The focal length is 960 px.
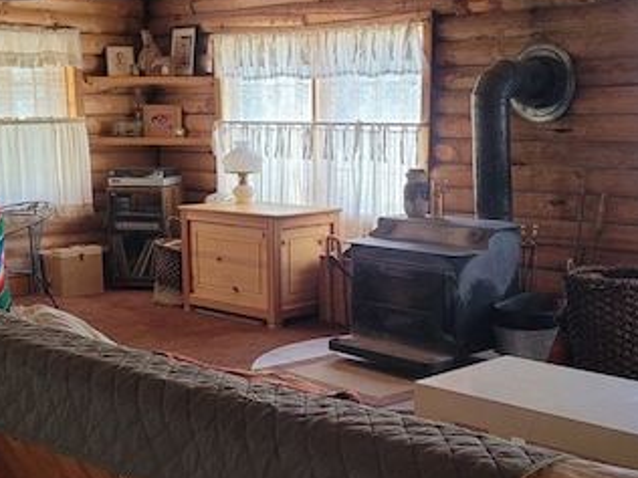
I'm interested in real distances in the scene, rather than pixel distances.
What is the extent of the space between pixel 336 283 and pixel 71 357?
4206mm

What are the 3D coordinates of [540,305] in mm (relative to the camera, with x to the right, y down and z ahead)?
(1044, 316, 4500)

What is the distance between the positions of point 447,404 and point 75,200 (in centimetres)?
470

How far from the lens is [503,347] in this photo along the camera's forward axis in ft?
14.8

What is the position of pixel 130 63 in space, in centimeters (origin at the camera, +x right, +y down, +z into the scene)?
(-142, -131, 729)

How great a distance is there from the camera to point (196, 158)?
7.35 metres

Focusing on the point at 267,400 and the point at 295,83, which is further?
the point at 295,83

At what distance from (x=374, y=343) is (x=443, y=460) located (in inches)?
144

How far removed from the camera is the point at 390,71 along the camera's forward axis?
5.81 m

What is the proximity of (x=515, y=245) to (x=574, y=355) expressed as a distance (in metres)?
0.60

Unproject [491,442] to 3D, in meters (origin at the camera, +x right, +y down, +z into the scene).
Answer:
(0.22, 0.25, 1.18)

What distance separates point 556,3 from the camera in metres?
5.01

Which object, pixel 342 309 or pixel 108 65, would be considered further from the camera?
pixel 108 65

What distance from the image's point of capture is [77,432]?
1572 millimetres

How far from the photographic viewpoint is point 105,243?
24.2 feet

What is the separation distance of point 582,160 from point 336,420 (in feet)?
13.2

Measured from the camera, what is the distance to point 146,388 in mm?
1478

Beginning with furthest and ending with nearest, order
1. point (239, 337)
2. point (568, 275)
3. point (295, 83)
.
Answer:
point (295, 83)
point (239, 337)
point (568, 275)

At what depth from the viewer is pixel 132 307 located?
20.8 ft

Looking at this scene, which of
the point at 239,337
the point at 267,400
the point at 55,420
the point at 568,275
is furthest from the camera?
the point at 239,337

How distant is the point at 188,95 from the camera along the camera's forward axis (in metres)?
7.35

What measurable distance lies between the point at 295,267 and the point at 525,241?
1418 millimetres

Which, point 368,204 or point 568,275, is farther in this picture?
point 368,204
